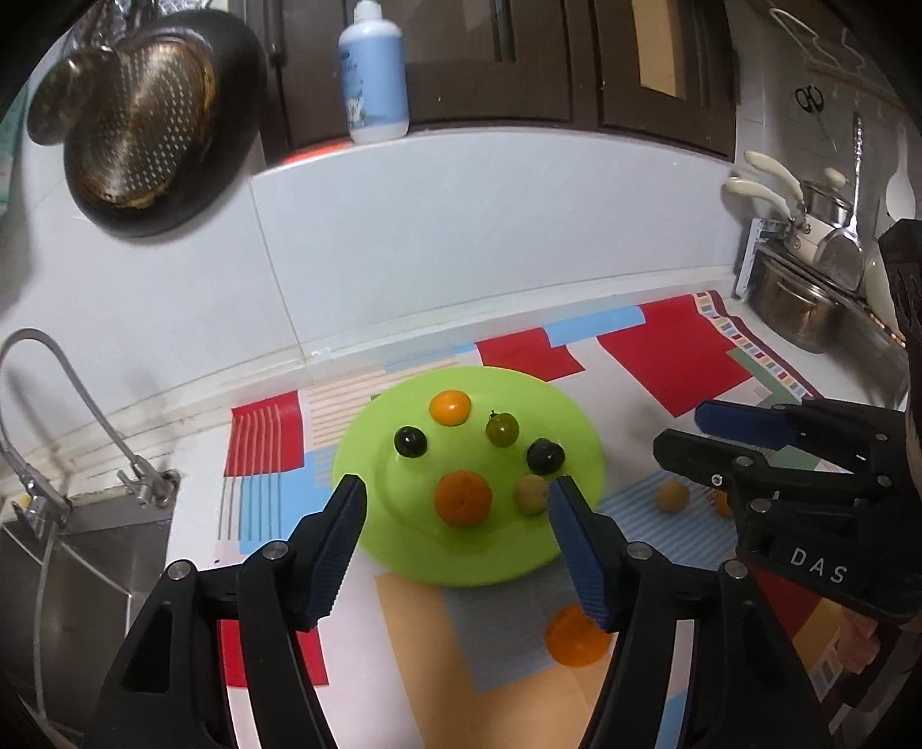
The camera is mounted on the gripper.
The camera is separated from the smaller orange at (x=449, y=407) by 310 mm.
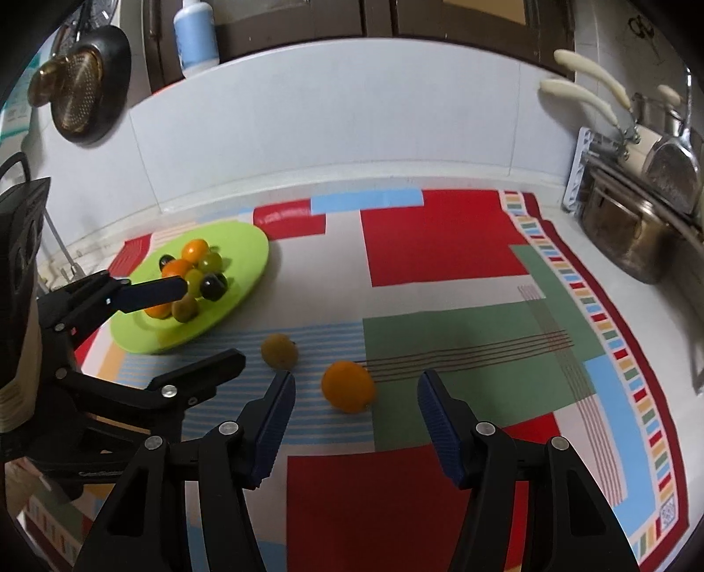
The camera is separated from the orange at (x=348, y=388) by 155 mm.
